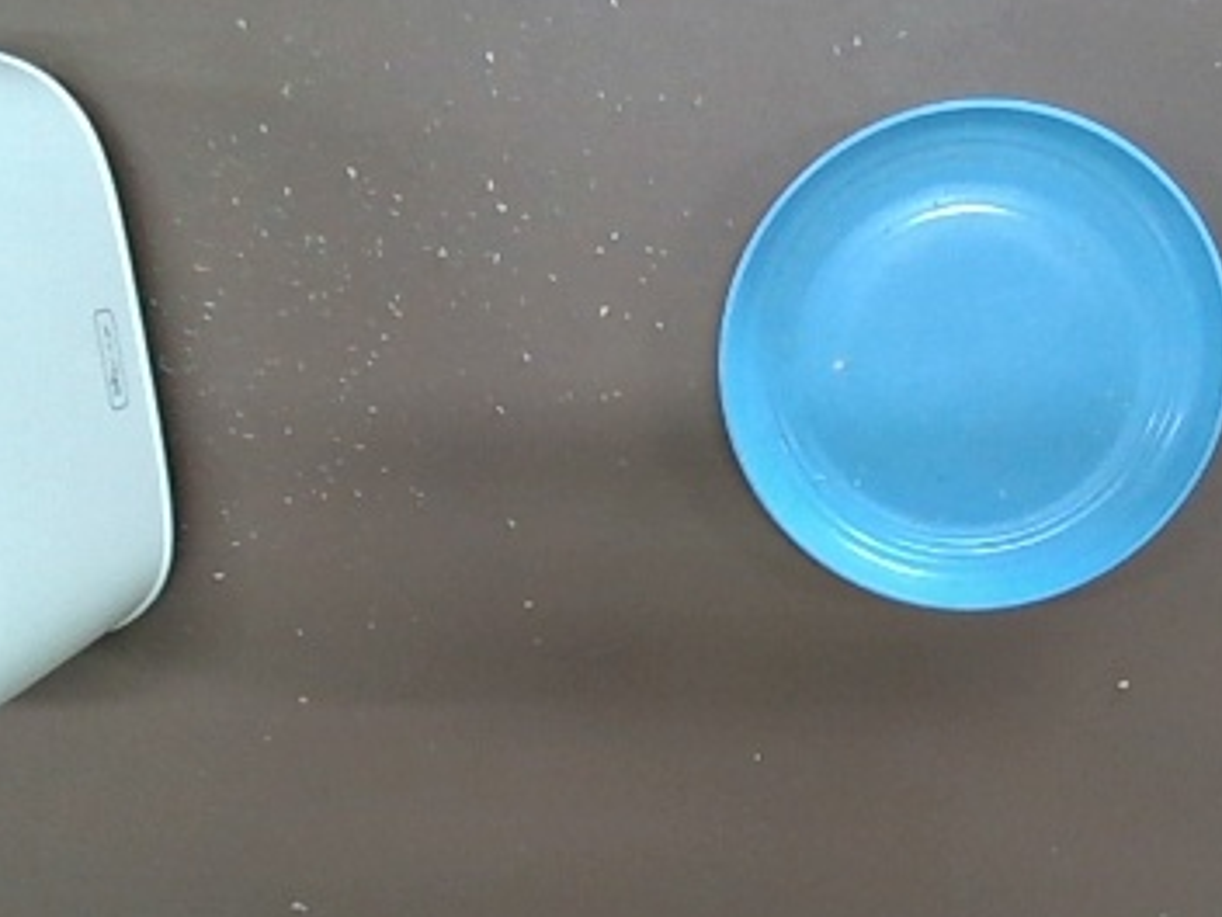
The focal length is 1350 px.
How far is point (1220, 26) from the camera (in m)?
0.507
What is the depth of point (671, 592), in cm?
56.7
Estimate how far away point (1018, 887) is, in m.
0.602
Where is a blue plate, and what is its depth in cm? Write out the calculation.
Pixel: (977, 335)
Endpoints: (977, 102), (977, 606)
Apparent size = 606 − 102 = 504 px
True size ≈ 19.5 cm
Depth = focal length × true size ÷ apparent size = 1350 × 19.5 ÷ 504 = 52.2 cm
